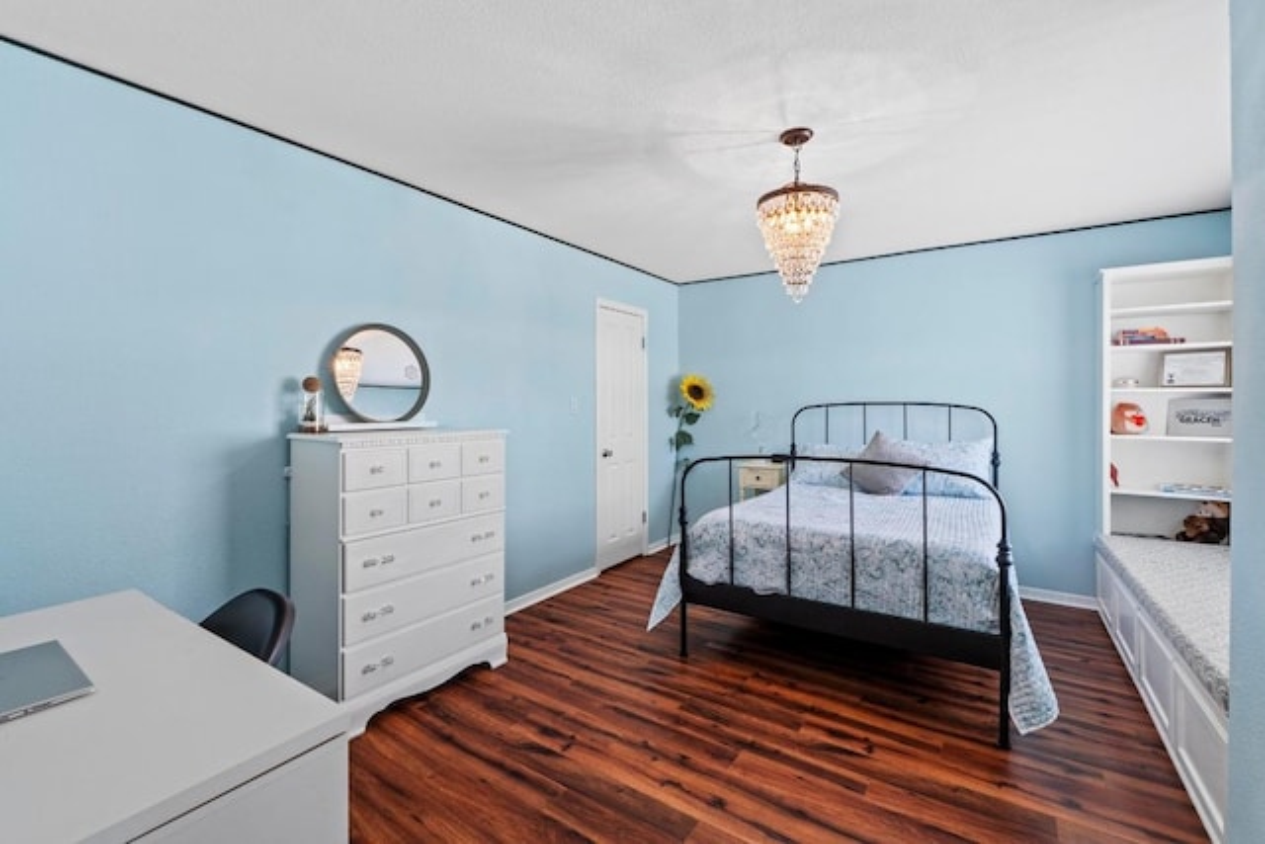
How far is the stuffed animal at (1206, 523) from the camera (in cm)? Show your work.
Opposite edges: (1174, 535), (1229, 535)
True size ≈ 31.5 cm
Apparent size = 1229 - 1174 = 55 px
Focal length ≈ 560 px
Distance from the camera = focal length × true size / apparent size = 560 × 31.5 / 55 = 320.7 cm
